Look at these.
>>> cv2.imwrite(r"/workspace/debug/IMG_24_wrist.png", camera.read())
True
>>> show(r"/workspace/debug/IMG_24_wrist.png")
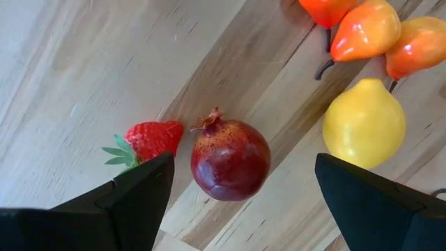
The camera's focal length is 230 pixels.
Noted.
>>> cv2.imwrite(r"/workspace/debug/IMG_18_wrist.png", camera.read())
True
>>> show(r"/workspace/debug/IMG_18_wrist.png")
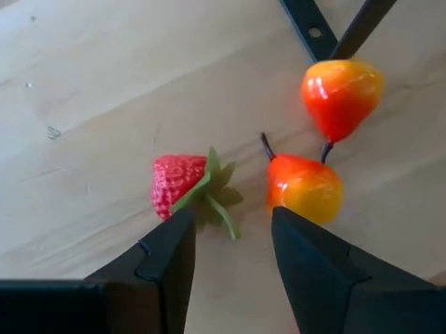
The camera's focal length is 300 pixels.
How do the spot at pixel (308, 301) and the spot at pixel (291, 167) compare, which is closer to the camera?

The spot at pixel (308, 301)

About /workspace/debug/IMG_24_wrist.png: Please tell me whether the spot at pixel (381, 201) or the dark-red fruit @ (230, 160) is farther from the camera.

The dark-red fruit @ (230, 160)

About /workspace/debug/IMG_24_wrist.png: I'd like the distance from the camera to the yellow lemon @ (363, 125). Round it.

0.12 metres

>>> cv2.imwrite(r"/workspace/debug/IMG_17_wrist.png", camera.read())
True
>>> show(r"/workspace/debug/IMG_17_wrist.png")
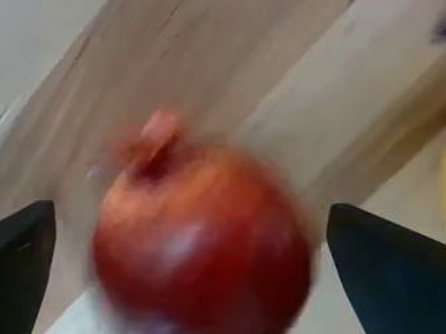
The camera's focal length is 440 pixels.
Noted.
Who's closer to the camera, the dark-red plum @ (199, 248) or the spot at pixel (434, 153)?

The dark-red plum @ (199, 248)

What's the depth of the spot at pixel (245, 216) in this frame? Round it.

0.08 metres

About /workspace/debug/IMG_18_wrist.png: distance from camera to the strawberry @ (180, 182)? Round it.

0.13 metres

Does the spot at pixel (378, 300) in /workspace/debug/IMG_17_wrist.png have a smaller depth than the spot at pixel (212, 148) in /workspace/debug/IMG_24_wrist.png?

Yep

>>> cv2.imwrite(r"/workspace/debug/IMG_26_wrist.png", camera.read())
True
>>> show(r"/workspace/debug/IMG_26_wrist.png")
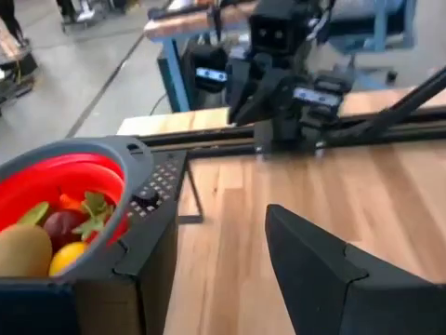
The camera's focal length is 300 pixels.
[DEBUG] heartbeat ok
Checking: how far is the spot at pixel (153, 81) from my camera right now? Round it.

2.92 metres

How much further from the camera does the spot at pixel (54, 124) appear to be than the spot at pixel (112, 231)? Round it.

2.40 metres

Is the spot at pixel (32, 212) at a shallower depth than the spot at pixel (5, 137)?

Yep

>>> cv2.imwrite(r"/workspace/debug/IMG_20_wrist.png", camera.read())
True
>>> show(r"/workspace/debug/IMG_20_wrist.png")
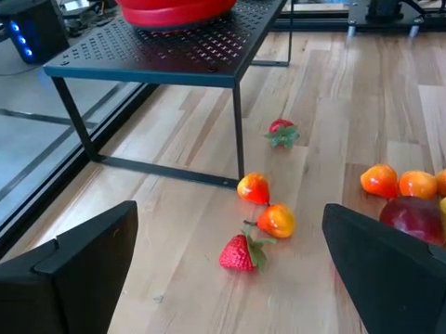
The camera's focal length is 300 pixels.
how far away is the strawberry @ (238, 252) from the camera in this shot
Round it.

0.26 metres

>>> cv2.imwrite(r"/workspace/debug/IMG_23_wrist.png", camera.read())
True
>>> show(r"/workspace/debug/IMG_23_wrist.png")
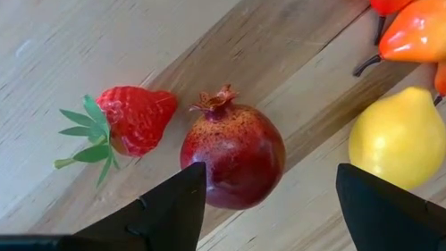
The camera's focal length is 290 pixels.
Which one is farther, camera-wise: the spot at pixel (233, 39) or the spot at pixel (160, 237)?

The spot at pixel (233, 39)

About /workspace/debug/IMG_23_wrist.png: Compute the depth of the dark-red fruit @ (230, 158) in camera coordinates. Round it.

0.11 metres

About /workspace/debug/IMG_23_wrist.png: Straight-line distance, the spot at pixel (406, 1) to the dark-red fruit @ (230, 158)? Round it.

0.10 metres

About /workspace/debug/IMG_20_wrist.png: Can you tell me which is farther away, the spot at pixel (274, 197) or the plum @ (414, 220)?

The spot at pixel (274, 197)

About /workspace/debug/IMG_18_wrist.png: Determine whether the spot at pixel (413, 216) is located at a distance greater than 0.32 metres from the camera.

Nope

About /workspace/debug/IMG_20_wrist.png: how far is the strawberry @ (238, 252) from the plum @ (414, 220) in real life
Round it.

0.14 metres

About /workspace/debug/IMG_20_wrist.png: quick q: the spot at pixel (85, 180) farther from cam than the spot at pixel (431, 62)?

Nope

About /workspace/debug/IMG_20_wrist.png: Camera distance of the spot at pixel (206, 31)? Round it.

0.33 metres

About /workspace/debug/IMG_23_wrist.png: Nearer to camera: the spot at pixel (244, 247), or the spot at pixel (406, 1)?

The spot at pixel (406, 1)

